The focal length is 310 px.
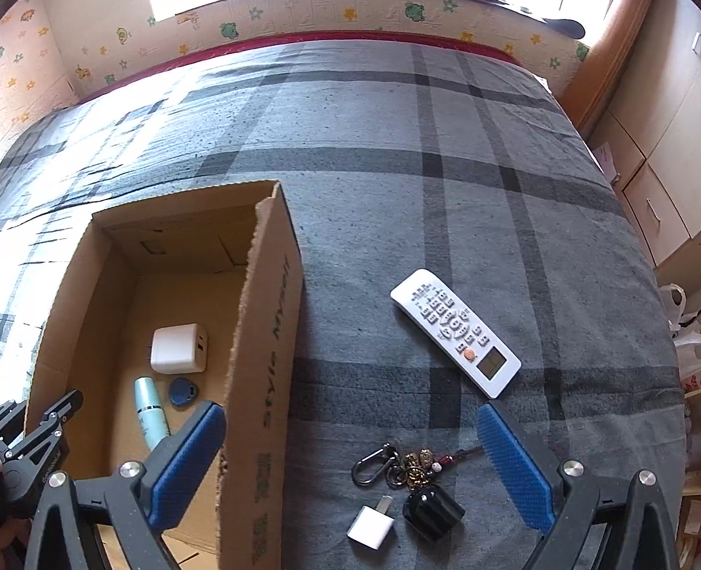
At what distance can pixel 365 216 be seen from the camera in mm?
341

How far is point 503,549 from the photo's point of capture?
16.2cm

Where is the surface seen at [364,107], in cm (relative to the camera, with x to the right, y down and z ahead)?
(2.3, -30.6, 46.6)

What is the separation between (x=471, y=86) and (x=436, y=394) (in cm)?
62.7

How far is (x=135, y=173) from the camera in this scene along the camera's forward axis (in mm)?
427

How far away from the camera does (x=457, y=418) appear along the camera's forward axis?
0.755 feet

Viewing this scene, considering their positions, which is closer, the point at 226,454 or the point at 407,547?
the point at 226,454

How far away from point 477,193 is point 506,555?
0.403 meters

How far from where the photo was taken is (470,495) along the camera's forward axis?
0.639 ft

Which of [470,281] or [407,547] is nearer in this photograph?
[407,547]

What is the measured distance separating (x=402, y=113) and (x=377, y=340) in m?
0.394

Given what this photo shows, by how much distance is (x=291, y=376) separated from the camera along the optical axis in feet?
0.824

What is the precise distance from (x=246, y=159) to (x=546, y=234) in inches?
16.49

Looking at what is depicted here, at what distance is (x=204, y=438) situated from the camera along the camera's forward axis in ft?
0.289

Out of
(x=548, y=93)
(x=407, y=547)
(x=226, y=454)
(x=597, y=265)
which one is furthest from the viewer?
(x=548, y=93)

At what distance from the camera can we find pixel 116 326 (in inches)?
10.50

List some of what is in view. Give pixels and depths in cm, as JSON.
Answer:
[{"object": "small white plug adapter", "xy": [371, 520], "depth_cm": 17.7}, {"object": "white charger", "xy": [178, 349], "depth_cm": 23.8}, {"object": "bed", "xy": [409, 169], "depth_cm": 38.1}, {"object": "black cap", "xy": [431, 513], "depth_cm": 17.2}, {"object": "teal bottle", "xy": [151, 412], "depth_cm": 21.3}, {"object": "open cardboard box", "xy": [264, 328], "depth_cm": 18.4}]

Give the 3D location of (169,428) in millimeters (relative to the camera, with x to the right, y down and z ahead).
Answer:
(-169, 128, 224)
